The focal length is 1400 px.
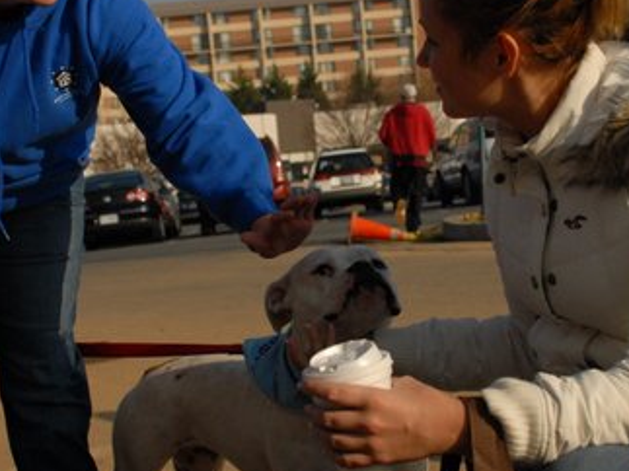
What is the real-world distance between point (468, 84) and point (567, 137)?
246 millimetres

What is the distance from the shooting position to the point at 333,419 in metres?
2.22

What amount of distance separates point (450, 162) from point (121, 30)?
26338 mm

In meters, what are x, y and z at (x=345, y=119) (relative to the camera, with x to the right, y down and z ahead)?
(1.76, -6.53, 78.92)

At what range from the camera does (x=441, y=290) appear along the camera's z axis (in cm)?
1042

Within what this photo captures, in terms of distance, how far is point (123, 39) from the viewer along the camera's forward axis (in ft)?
12.0

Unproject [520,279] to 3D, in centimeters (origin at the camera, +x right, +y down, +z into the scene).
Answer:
(42, 9, 287)

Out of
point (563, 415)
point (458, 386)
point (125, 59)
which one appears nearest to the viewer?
point (563, 415)

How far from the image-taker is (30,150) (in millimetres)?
3609

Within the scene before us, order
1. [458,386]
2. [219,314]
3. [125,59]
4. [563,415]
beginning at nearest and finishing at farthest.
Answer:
1. [563,415]
2. [458,386]
3. [125,59]
4. [219,314]

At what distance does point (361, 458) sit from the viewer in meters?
2.25

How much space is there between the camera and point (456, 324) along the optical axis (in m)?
3.14

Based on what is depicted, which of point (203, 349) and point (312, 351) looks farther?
point (203, 349)

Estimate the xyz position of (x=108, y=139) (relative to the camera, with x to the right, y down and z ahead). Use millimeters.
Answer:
(-9029, -4219, 61457)

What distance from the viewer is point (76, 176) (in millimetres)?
3814

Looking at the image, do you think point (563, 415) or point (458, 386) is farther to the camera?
point (458, 386)

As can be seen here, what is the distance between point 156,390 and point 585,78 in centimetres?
204

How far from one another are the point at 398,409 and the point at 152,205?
2571cm

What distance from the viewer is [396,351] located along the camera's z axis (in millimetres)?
3112

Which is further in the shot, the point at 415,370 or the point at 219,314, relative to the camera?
the point at 219,314

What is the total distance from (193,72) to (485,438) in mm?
1835

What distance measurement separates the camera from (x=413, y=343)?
10.2 ft

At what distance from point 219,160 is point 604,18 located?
54.0 inches
